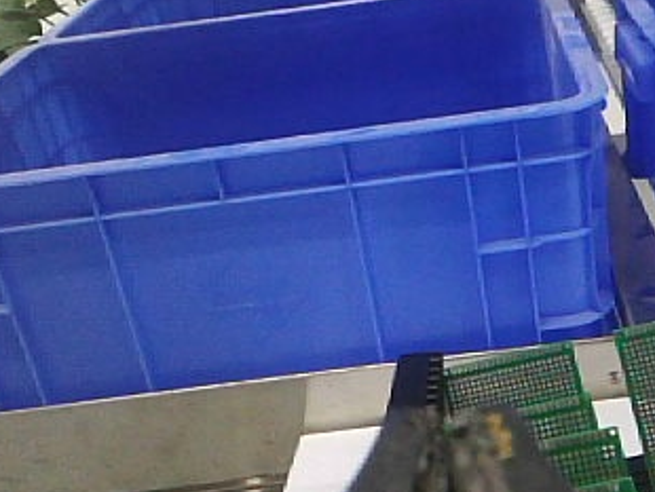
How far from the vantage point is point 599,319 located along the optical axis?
23.13 inches

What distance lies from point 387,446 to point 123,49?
78.5 centimetres

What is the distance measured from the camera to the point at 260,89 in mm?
864

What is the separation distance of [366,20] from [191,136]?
0.178 meters

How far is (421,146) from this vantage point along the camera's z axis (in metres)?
0.544

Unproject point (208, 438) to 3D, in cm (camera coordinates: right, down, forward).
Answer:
(-7.0, 11.5, 63.1)

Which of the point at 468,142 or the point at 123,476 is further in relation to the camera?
the point at 123,476

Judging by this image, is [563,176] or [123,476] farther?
[123,476]

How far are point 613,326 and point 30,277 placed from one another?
0.335m

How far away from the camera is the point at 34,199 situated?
578 millimetres

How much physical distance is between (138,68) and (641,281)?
1.477 ft

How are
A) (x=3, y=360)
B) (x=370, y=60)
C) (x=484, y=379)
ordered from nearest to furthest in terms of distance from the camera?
(x=484, y=379), (x=3, y=360), (x=370, y=60)

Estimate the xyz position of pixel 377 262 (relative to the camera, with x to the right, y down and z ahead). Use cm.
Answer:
(2.8, 1.0, 58.2)

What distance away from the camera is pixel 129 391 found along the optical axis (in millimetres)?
635

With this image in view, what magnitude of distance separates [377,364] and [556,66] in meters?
0.244

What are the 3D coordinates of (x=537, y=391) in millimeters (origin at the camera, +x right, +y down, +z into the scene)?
(91, 64, 444)

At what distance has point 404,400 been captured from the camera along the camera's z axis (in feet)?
1.407

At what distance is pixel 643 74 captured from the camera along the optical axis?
2.089 feet

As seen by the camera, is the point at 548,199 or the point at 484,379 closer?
the point at 484,379

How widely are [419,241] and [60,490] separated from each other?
0.895ft

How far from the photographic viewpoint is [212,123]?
87.9cm

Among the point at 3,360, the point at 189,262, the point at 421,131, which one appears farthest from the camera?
the point at 3,360

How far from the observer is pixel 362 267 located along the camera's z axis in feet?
1.910
